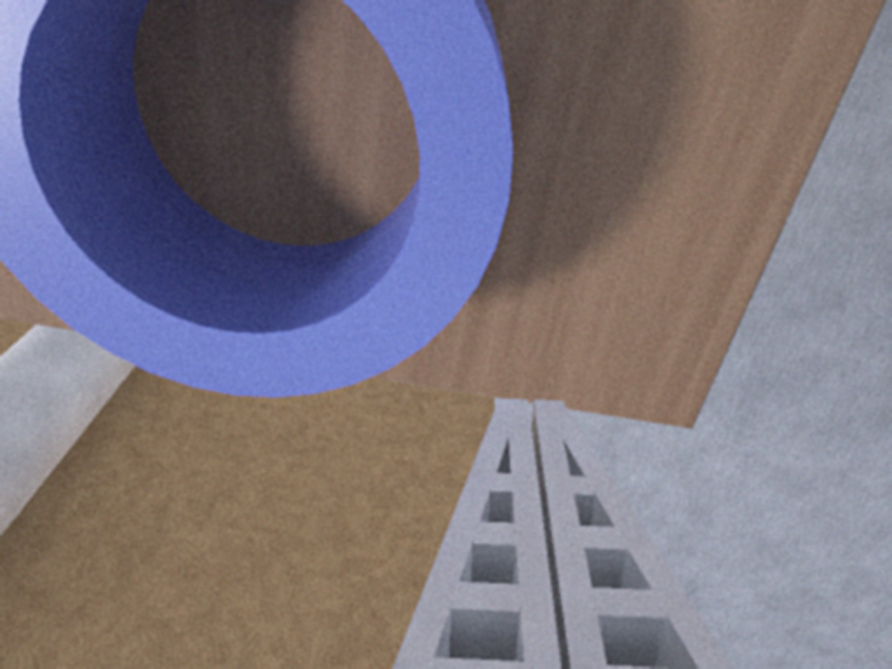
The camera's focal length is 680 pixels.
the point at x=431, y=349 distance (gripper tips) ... 10 cm
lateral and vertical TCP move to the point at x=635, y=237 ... 3 cm right; 0 cm up
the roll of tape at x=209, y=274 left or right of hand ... Left
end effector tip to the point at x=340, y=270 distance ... 8 cm
